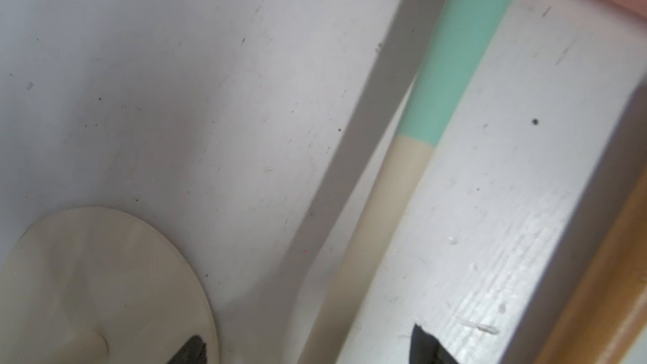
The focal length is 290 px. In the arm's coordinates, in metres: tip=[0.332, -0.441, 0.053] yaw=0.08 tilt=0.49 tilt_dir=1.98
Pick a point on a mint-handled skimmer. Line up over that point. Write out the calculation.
Mint-handled skimmer: pixel (437, 81)
Going straight down, the gripper lands at: (321, 300)
Offset right in the picture ~ 0.042 m
Offset up in the picture ~ 0.082 m
Picture right, in the arm's axes = (cos(yaw), sin(yaw)) = (cos(0.08), sin(0.08)) = (0.997, 0.080)
Picture up, in the arm's axes = (-sin(yaw), cos(yaw)) = (-0.080, 0.997)
Move = offset right * picture right + offset up * picture up = 0.042 * (0.997, 0.080) + 0.082 * (-0.080, 0.997) = (0.035, 0.085) m
New position = tip + move = (0.332, -0.441) + (0.035, 0.085) = (0.367, -0.356) m
Distance to move = sqrt(0.035**2 + 0.085**2) = 0.092 m
Lined up already (within 0.02 m)? 0.092 >= 0.02, so no
